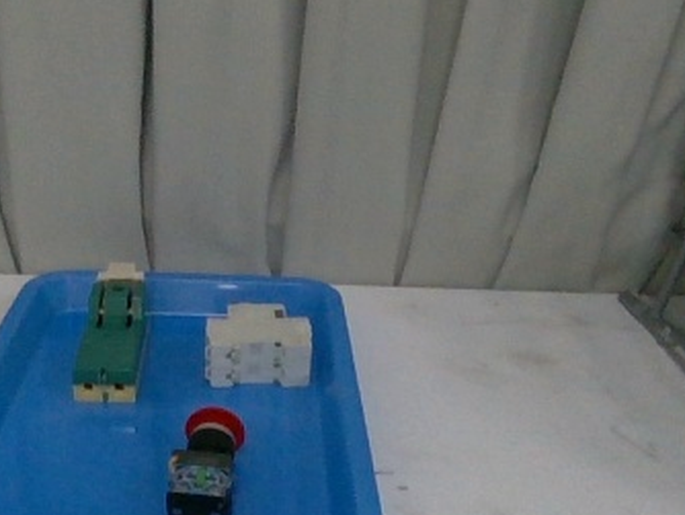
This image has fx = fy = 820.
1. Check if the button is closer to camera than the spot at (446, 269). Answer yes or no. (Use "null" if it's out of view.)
yes
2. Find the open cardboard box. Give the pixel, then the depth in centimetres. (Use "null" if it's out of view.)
null
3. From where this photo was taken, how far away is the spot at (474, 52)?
66.1 centimeters
